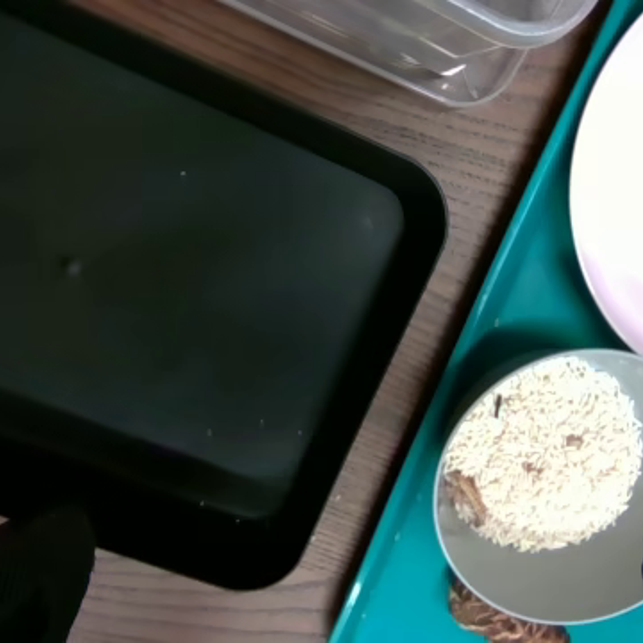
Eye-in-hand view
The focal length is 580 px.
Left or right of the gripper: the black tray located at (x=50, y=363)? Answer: Left
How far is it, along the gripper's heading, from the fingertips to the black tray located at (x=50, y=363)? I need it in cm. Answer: 14.6 cm
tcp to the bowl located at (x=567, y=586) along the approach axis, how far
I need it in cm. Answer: 10.8 cm
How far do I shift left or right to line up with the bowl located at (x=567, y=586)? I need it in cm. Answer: Right 8.8 cm
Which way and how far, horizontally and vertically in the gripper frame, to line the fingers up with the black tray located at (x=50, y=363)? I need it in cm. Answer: Left 13.8 cm / down 5.3 cm
